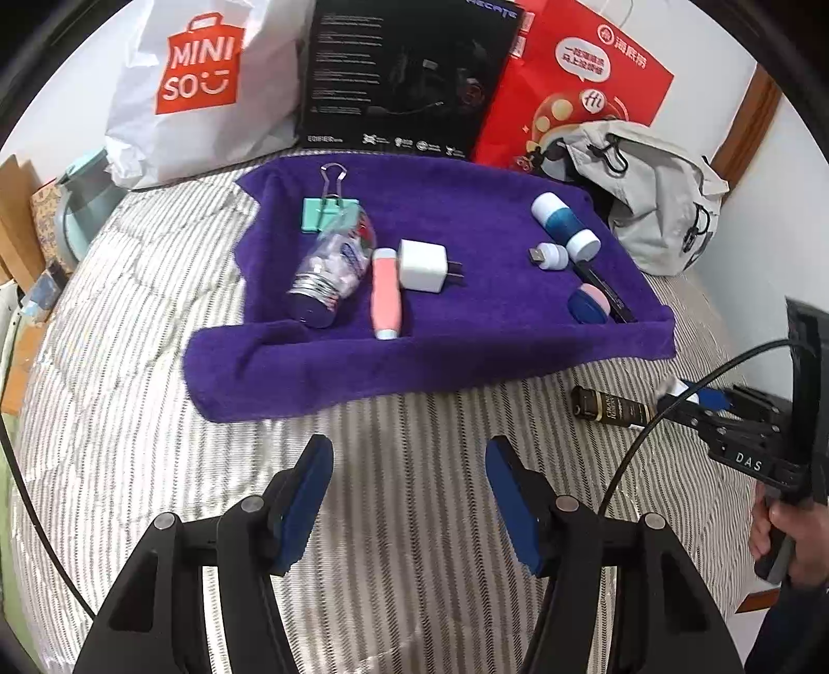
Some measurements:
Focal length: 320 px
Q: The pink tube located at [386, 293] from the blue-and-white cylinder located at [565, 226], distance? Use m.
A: about 0.199 m
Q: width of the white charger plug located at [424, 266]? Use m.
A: about 0.032 m
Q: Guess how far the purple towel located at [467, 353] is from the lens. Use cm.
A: about 15.9 cm
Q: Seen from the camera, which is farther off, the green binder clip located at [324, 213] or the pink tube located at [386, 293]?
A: the green binder clip
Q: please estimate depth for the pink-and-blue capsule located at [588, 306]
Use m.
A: about 0.216 m
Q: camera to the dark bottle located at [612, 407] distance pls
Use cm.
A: about 18.8 cm
